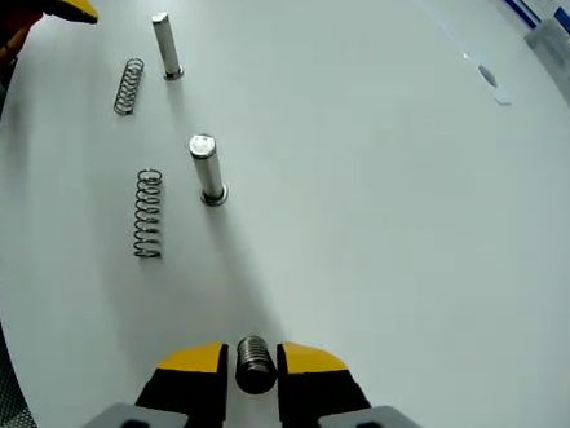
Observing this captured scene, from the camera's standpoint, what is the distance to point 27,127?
15.3cm

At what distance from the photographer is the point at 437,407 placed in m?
0.14

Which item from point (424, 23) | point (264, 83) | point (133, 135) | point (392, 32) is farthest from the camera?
point (424, 23)

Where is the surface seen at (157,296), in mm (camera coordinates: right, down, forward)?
(-73, 48, 140)

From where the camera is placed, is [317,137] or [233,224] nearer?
[233,224]

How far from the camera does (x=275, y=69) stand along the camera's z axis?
20.1 centimetres

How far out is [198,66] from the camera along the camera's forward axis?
0.19 metres

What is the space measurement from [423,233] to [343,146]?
0.09m

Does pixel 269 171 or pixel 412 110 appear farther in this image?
pixel 412 110

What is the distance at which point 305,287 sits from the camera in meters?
0.16

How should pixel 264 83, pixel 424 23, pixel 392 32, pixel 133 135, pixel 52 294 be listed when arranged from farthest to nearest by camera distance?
1. pixel 424 23
2. pixel 392 32
3. pixel 264 83
4. pixel 133 135
5. pixel 52 294

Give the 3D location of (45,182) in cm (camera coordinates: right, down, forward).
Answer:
(-17.7, -2.4, 14.4)

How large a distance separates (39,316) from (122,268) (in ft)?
0.26

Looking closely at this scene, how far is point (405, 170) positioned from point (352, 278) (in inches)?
3.67

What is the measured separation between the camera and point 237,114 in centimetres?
18.2

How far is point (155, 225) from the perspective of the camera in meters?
0.15

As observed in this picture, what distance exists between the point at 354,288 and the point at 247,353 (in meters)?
0.08

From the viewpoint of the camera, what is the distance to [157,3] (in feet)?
0.71

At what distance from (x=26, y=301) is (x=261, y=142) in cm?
20.6

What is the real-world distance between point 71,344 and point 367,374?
190 millimetres

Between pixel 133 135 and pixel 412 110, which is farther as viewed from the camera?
pixel 412 110

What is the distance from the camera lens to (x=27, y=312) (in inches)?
4.57

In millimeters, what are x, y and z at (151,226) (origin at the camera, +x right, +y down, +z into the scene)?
(-80, 8, 151)
